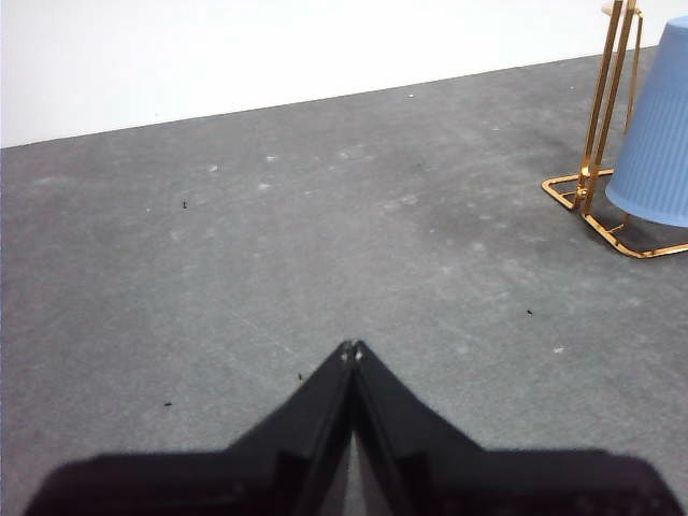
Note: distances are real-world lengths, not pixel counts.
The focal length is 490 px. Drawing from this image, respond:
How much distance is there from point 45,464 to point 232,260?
18.1 centimetres

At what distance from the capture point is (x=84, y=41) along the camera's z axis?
1.990ft

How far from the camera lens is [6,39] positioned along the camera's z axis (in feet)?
1.916

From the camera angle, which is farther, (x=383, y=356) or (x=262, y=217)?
(x=262, y=217)

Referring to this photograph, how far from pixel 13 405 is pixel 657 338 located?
36.9 cm

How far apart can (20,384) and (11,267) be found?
15.1cm

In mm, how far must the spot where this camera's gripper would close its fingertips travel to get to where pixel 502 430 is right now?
141

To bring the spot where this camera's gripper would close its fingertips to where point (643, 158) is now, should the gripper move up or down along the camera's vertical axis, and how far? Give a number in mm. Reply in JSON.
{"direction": "up", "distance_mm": 89}

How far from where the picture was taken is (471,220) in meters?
0.402

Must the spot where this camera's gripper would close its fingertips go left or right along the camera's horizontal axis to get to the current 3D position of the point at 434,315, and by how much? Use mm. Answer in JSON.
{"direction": "right", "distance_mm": 53}

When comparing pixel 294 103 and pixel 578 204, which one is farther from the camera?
pixel 294 103

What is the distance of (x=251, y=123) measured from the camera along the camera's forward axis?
0.647 metres

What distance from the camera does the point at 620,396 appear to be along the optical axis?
0.250m

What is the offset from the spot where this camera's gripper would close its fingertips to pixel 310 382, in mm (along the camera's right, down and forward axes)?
(-9, 0, -28)

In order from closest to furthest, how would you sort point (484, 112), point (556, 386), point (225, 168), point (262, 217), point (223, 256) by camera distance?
point (556, 386)
point (223, 256)
point (262, 217)
point (225, 168)
point (484, 112)

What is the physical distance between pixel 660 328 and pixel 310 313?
21.1 centimetres

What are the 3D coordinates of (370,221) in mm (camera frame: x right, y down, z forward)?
(15, -31, 413)

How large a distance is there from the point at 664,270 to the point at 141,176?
0.491 m

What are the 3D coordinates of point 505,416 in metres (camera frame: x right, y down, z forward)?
(0.077, 0.079, 0.246)

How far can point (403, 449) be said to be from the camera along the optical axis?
0.078 m

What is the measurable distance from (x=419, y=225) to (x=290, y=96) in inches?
15.52

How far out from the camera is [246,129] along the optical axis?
0.629 metres

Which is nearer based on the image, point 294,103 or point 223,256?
point 223,256

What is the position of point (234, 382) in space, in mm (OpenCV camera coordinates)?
(-67, 71, 279)

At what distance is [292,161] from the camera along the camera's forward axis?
53.0 centimetres

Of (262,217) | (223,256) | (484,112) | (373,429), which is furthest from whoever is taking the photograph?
(484,112)

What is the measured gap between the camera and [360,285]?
0.343 m
